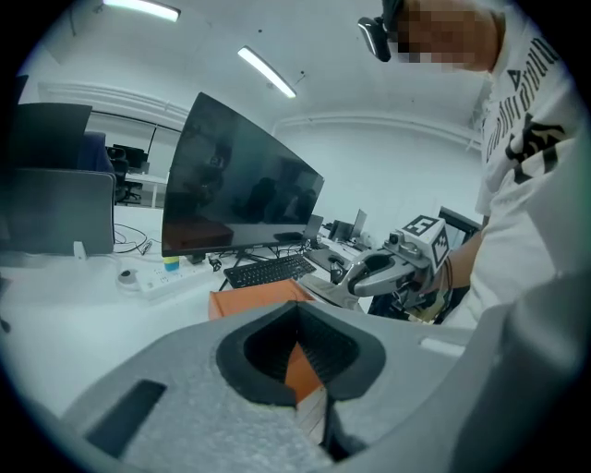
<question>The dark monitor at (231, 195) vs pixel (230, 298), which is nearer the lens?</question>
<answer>Pixel (230, 298).</answer>
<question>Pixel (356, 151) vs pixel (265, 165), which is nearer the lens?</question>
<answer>Pixel (265, 165).</answer>
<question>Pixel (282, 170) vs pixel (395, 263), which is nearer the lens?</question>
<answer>Pixel (395, 263).</answer>
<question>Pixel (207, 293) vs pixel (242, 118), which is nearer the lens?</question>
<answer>Pixel (242, 118).</answer>
